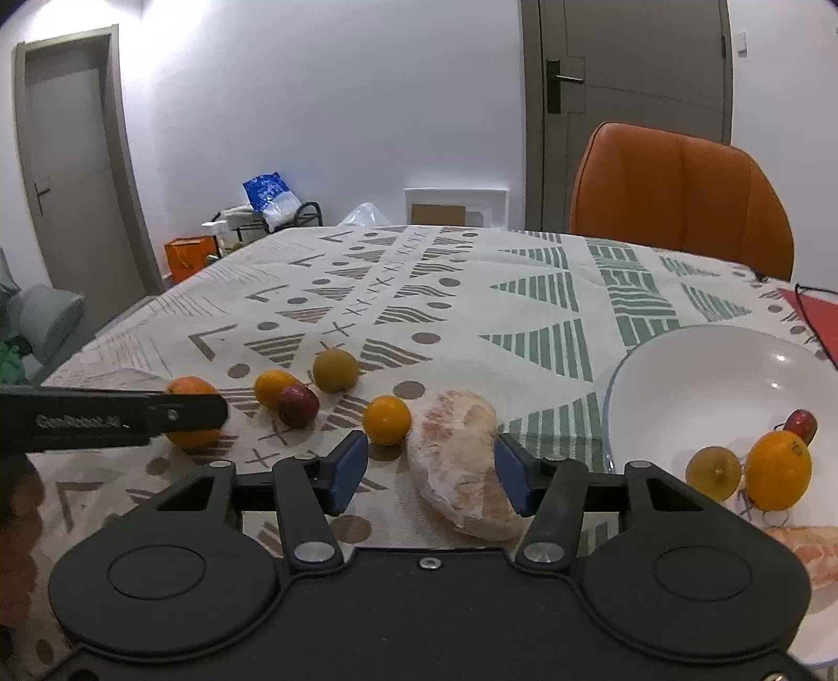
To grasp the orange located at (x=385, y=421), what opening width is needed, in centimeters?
I'd estimate 2.4 cm.
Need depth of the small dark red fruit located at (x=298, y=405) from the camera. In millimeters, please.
Somewhere near 198 mm.
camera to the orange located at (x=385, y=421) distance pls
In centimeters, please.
Looks like 18.6 cm.
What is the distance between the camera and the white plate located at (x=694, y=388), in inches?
Around 7.2 in.
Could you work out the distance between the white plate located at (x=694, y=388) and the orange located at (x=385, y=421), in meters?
I get 0.171 m.
